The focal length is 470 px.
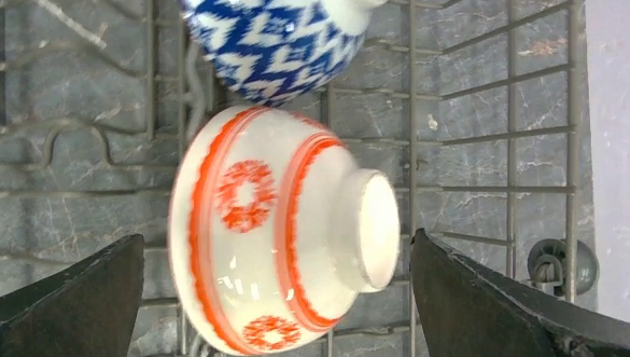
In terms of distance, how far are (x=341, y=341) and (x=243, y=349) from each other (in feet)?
0.346

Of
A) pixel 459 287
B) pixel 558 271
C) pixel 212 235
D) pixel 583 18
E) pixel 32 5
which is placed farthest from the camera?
pixel 583 18

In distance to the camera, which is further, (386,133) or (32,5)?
(386,133)

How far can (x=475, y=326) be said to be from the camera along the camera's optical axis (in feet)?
0.334

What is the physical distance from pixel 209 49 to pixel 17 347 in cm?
13.5

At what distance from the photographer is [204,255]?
6.44 inches

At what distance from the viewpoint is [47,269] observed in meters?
0.212

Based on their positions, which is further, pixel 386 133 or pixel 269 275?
pixel 386 133

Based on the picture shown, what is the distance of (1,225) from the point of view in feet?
0.670

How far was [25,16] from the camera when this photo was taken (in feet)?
0.691

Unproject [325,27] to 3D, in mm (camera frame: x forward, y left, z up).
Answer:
(185, -4, 59)

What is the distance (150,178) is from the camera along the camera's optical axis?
0.233 m

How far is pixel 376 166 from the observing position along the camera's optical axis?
290 millimetres

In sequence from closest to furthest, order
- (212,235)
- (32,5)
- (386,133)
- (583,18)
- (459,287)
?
(459,287)
(212,235)
(32,5)
(386,133)
(583,18)

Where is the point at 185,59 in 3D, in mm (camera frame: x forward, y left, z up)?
(240, 68, 62)

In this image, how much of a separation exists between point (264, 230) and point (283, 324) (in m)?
0.038

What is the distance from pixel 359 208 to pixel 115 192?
12.2cm

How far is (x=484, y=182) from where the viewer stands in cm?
32.5

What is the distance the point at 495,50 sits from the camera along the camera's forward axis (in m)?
0.332

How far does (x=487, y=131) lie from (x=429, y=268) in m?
0.220

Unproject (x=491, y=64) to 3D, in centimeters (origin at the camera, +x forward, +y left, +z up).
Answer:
(32.9, -12.0, 7.8)

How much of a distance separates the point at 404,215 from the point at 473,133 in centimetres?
7.7
